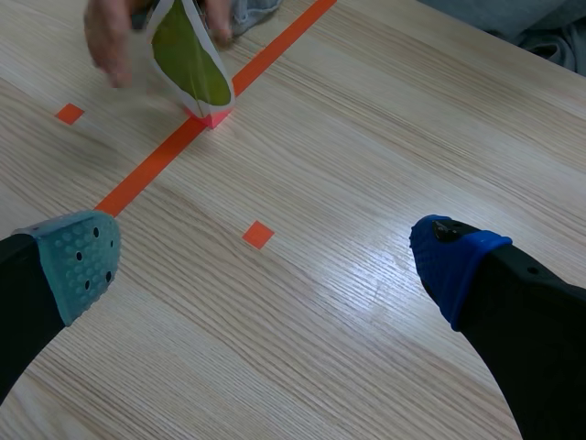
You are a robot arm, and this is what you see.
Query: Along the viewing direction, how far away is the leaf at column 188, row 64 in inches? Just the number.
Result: 11.3
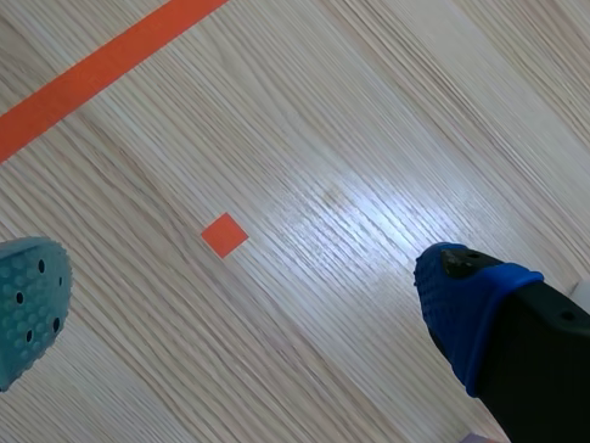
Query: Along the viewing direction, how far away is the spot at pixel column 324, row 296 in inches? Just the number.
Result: 11.0
